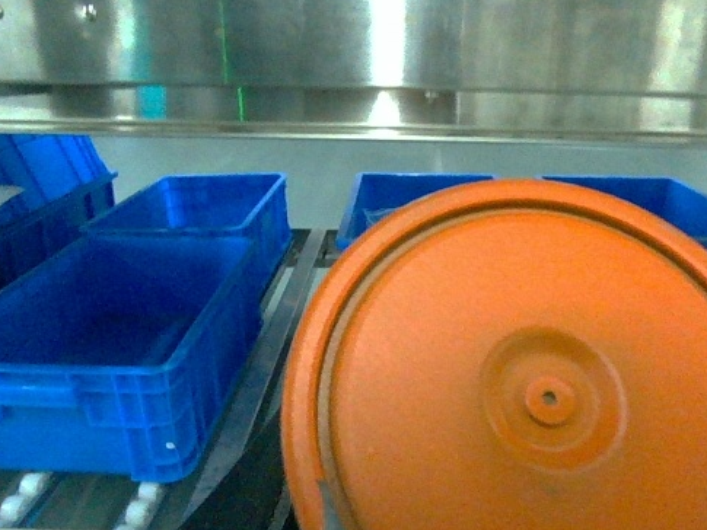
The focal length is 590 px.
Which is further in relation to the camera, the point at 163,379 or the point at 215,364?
the point at 215,364

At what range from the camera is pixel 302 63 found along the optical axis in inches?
13.71

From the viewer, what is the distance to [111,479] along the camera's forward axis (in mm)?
746

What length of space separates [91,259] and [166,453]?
1.595 ft

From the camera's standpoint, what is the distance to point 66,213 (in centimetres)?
127.9

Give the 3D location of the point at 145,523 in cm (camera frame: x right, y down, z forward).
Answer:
(-23.3, 29.1, 67.3)

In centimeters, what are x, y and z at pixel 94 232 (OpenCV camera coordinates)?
(-46.5, -5.9, 107.5)

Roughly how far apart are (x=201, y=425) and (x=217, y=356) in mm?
104

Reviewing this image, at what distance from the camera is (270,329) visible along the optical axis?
3.361ft

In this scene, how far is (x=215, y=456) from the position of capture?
0.726 metres

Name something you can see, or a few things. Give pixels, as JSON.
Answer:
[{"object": "orange cap", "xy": [550, 396]}]

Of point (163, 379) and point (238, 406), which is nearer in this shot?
point (163, 379)

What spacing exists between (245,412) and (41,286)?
1.282ft

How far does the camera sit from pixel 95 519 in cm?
69.6

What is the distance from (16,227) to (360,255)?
3.970 feet

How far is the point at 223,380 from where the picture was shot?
0.843m

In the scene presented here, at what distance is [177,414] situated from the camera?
0.687m
